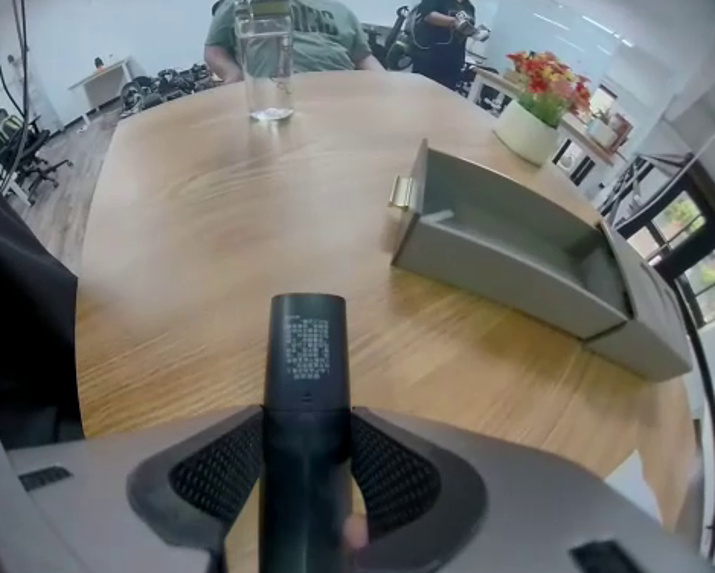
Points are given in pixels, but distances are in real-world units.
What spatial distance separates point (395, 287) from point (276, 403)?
0.114 metres

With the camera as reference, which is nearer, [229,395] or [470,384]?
[229,395]

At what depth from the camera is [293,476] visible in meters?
0.079

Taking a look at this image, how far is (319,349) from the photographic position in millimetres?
102

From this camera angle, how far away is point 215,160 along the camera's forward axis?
0.212 metres

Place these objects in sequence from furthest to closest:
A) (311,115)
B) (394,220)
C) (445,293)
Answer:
(311,115)
(394,220)
(445,293)

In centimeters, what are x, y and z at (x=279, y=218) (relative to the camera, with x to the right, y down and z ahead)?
(-6.4, -5.8, 18.3)

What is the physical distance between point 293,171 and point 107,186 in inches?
9.55

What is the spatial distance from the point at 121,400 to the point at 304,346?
0.132 meters

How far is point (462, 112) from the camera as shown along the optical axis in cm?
43.1

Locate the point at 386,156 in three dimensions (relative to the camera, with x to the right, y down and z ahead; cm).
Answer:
(3.9, -15.5, 26.0)

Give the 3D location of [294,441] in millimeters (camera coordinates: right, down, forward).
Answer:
(-25, 68, 86)

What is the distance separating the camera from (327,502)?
0.256ft

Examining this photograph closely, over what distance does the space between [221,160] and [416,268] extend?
9.28 inches

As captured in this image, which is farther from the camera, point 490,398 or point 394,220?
point 394,220

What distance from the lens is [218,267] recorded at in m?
0.150

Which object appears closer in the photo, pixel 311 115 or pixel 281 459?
pixel 281 459

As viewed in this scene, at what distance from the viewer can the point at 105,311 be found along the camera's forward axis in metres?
0.111

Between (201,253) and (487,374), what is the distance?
9.07 inches

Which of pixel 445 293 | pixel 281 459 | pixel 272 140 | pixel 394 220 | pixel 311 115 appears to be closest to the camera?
pixel 281 459

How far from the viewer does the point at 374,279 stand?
0.560 feet

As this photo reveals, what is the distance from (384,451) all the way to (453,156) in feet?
0.763

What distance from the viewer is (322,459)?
0.085 metres
